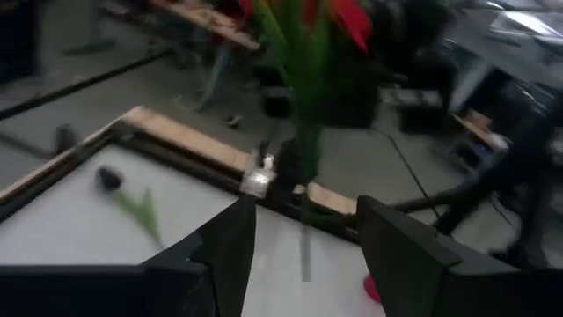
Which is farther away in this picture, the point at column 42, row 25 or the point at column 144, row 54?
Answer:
The point at column 144, row 54
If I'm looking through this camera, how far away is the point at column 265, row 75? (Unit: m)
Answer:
0.31m
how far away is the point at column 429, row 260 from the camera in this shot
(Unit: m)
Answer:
0.06m
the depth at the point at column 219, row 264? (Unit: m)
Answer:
0.06m
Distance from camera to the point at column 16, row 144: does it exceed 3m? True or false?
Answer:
False
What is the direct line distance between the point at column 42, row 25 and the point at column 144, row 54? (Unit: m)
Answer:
0.93m
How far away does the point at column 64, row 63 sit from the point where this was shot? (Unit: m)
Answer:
2.41m
